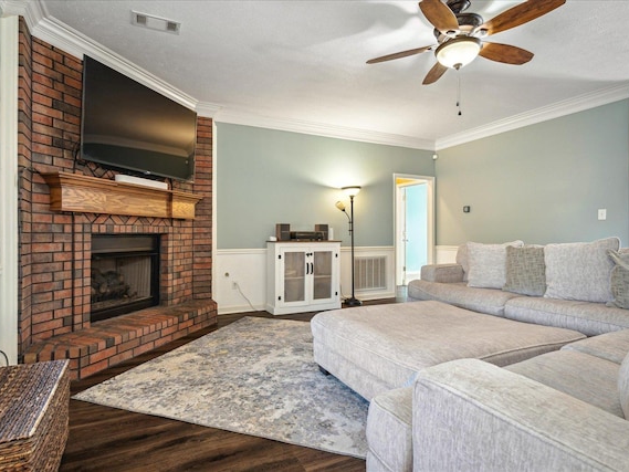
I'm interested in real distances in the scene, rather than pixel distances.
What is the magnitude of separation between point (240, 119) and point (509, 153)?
11.4 feet

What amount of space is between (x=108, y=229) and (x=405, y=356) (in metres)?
2.56

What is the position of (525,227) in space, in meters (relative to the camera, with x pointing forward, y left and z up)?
(4.52, -2.66, 0.11)

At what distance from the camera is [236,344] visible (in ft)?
10.0

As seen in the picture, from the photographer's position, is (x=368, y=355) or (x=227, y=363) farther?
(x=227, y=363)

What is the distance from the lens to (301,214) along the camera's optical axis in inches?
186

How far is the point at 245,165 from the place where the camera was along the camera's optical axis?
14.3 feet

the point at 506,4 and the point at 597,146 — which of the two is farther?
the point at 597,146

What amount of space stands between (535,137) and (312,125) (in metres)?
2.77

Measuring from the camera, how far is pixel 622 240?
3.63m

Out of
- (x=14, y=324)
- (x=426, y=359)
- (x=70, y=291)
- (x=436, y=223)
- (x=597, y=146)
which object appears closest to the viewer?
(x=426, y=359)

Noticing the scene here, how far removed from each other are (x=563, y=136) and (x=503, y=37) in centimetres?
204

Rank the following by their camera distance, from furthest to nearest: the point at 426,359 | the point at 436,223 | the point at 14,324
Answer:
1. the point at 436,223
2. the point at 14,324
3. the point at 426,359

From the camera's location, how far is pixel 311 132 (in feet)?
15.6

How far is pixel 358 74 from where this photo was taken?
3.28 meters

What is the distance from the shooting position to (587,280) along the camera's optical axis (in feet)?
8.49

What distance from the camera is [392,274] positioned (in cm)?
545

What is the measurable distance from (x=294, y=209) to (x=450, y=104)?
223 centimetres

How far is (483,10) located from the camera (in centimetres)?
240

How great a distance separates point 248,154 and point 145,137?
57.6 inches

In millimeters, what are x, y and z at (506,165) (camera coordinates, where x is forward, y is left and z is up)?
(4711, -2527, 930)

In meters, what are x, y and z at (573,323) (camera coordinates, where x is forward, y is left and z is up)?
(2.39, -1.72, -0.58)

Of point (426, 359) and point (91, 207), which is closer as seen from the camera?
point (426, 359)
